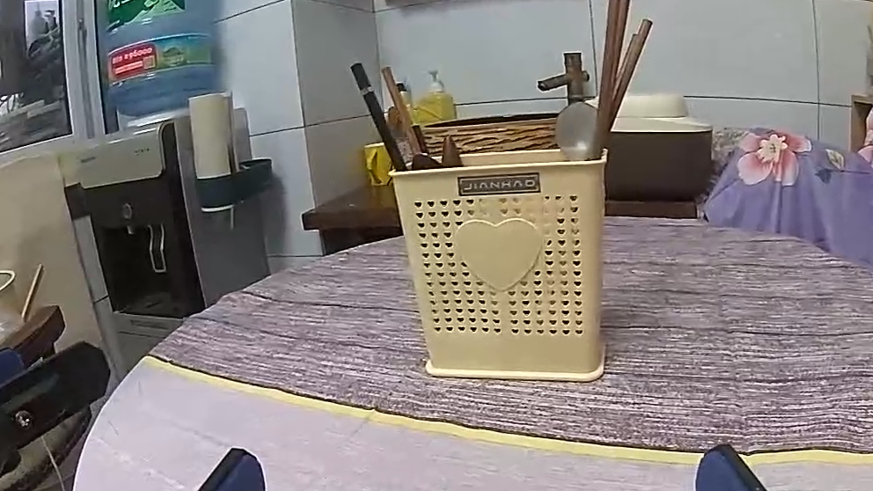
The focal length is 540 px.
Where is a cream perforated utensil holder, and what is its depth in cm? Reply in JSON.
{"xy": [501, 231], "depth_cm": 34.6}
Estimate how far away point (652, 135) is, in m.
0.832
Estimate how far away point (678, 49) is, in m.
1.189
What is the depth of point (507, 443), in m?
0.318
